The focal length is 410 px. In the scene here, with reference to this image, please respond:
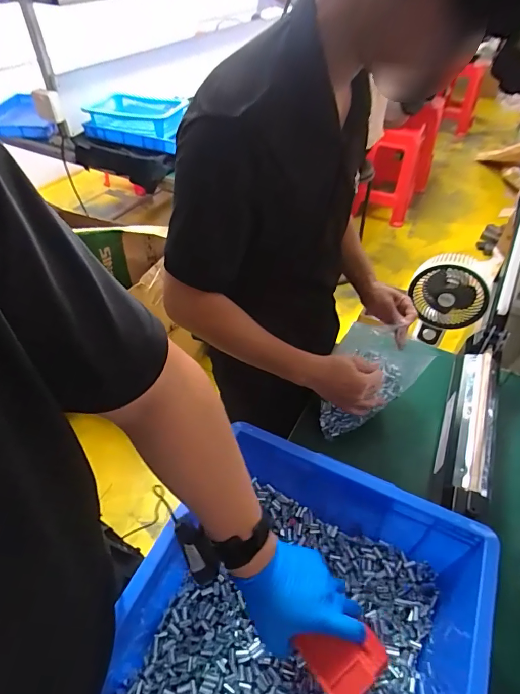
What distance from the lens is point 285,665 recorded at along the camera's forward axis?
0.490m

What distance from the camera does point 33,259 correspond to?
8.01 inches

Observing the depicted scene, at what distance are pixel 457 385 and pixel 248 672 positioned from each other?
0.591 metres

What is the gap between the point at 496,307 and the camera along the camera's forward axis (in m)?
0.793

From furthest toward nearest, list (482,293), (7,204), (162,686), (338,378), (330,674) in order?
(482,293)
(338,378)
(162,686)
(330,674)
(7,204)

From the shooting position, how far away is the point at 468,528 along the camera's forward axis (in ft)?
1.533

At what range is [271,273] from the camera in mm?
619

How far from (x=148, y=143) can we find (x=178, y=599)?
4.457ft

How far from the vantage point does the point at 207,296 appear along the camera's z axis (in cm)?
54.9

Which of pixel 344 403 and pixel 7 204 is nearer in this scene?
pixel 7 204

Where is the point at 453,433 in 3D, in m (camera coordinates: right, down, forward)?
(0.352, 0.157, 0.732)

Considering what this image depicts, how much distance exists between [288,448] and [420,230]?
240.9cm

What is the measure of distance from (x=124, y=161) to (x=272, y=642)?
144.2 cm

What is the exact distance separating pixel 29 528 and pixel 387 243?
255.9cm

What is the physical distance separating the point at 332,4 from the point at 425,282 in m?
0.761

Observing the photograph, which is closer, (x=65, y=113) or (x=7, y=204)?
(x=7, y=204)

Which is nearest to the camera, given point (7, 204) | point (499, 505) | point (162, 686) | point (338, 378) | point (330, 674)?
point (7, 204)

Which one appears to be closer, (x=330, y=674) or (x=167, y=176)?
(x=330, y=674)

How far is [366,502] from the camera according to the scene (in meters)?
0.521

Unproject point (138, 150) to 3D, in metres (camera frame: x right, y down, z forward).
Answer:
(-0.408, -0.661, 1.405)

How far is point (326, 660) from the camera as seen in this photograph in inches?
16.23

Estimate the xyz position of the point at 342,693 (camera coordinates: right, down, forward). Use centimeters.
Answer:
(8.4, 35.2, 39.4)

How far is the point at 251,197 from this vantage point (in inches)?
19.48
